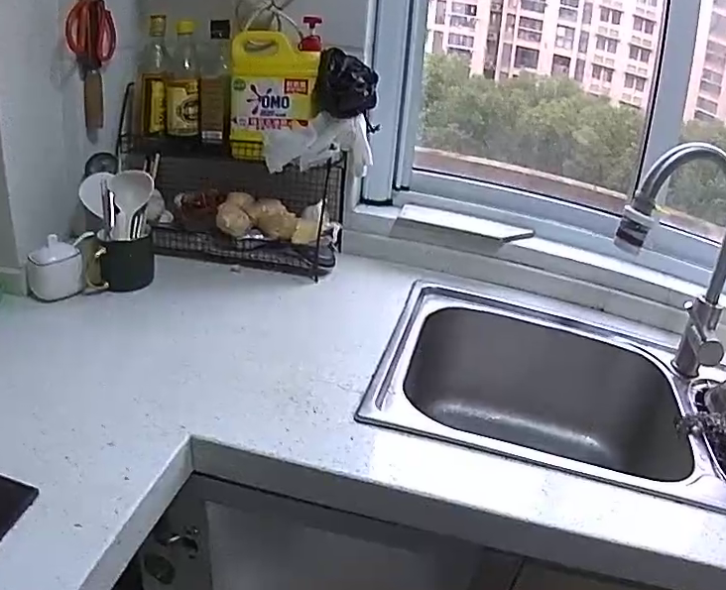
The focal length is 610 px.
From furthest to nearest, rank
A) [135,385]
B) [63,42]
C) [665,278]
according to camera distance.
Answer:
[665,278]
[63,42]
[135,385]

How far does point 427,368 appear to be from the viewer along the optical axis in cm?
91.6

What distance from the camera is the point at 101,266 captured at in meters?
0.83

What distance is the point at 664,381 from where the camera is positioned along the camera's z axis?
2.676 ft

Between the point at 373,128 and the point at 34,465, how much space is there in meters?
0.73

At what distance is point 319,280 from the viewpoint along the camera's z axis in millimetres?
945

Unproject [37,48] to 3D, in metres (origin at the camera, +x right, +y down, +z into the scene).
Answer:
(-0.449, -0.393, 0.749)

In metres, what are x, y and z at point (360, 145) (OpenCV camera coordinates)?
(0.000, -0.228, 0.902)

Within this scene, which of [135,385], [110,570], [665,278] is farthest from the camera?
[665,278]

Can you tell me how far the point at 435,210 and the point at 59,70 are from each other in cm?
66.1

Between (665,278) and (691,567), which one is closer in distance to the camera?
(691,567)

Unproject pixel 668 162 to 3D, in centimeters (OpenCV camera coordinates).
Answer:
(37.1, -18.2, 66.8)

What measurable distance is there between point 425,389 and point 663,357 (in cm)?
38.6

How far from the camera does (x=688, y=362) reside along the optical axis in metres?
0.81

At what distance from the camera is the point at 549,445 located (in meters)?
0.94

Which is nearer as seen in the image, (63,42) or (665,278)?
(63,42)

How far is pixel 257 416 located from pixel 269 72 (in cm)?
53.7

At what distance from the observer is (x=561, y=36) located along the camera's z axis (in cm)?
94.3

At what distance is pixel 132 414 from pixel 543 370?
2.069 ft

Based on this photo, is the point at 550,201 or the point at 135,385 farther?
the point at 550,201

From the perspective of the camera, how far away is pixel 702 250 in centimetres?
99.7

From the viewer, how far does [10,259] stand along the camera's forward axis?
811mm

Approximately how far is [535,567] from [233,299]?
537 mm
